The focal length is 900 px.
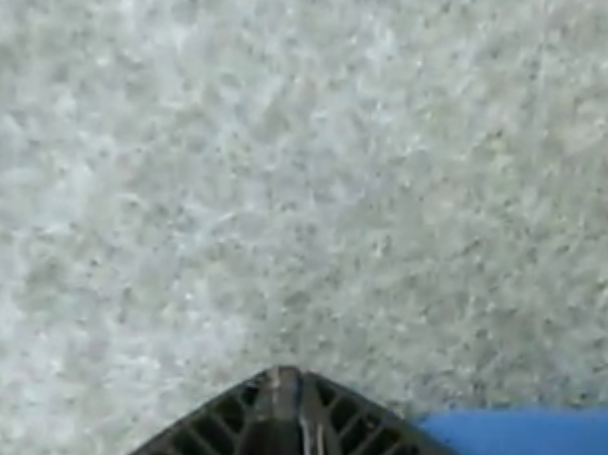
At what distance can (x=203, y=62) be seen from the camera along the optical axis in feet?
0.398

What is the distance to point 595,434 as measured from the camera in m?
0.117

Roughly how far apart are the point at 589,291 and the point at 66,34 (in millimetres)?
80

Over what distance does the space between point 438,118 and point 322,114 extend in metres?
0.016

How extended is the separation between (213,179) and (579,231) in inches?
2.04

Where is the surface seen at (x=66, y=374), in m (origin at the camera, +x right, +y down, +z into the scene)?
(-0.033, 0.020, 0.125)

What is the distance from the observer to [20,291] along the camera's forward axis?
124 mm

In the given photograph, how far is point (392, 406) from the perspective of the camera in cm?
12.8

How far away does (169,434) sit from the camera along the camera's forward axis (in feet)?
0.355

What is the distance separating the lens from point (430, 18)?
122 millimetres

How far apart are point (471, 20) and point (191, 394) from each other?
0.211 feet

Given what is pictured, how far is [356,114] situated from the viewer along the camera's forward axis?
0.123 m

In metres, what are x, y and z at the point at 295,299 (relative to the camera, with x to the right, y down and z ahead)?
(-0.001, 0.010, 0.126)

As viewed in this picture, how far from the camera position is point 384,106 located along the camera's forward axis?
12.3 cm

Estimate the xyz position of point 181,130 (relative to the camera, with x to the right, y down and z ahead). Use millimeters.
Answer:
(-16, -13, 122)

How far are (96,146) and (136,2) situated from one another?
0.064ft

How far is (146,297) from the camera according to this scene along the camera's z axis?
125 millimetres

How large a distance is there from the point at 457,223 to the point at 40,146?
0.057m
